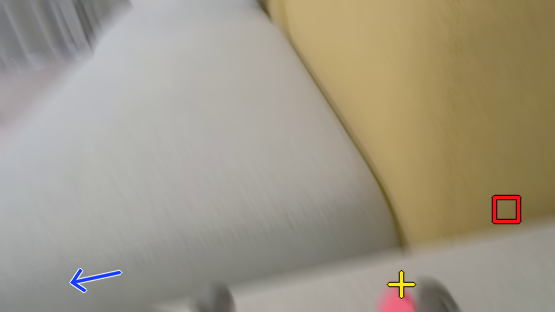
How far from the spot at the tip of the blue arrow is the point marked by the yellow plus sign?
approximately 334 millimetres
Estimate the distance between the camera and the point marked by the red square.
approximately 414 millimetres
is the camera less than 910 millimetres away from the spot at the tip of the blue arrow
yes
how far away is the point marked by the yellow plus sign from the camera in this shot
approximately 294 millimetres
